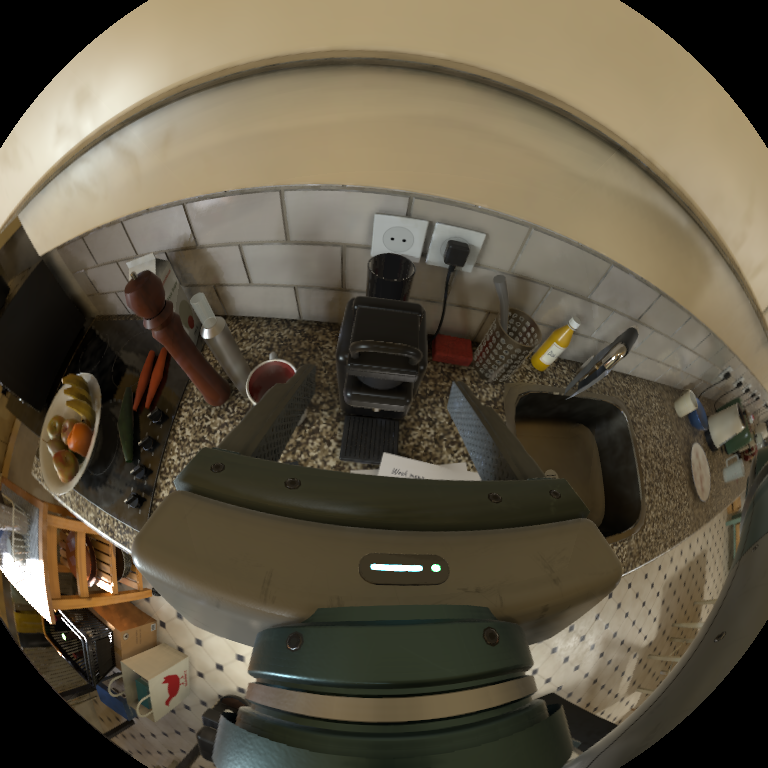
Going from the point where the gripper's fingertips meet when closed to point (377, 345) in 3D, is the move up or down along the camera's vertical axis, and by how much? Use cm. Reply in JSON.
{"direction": "up", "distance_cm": 3.5}

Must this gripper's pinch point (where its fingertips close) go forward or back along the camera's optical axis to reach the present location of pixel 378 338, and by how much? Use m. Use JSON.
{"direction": "forward", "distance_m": 0.083}

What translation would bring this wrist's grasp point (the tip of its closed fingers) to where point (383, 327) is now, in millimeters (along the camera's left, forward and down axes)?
(0, 91, -66)

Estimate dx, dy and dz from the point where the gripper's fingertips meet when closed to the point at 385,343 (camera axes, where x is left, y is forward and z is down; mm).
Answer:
(-2, 24, -37)

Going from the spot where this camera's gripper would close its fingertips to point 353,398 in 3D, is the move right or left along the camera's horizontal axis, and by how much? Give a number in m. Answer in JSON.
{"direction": "left", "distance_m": 0.035}

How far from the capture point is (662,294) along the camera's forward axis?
14.38 inches

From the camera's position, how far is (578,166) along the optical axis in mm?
60

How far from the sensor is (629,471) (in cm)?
51.3

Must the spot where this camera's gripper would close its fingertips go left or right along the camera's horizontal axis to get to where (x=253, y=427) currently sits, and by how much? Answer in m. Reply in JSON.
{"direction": "left", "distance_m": 0.057}

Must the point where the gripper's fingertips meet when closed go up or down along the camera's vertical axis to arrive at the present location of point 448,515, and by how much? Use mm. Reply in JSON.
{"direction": "down", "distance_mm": 32}

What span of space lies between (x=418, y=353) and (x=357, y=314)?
10.4cm

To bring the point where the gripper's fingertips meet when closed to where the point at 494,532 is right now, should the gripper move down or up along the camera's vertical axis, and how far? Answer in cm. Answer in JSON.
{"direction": "down", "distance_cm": 3.6}

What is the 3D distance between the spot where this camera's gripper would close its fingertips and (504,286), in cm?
30.4

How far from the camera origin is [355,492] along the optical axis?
0.069 m

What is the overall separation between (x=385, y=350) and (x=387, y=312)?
0.318ft

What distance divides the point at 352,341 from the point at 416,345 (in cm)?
6.9

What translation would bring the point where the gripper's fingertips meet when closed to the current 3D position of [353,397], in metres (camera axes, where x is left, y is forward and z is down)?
(0.035, 0.107, 0.013)

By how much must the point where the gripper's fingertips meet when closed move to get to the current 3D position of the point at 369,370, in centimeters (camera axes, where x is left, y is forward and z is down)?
(1.4, 6.8, -1.6)

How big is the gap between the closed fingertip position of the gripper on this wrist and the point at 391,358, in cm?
7.7

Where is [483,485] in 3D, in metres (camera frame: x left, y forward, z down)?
(-0.031, 0.077, 0.032)
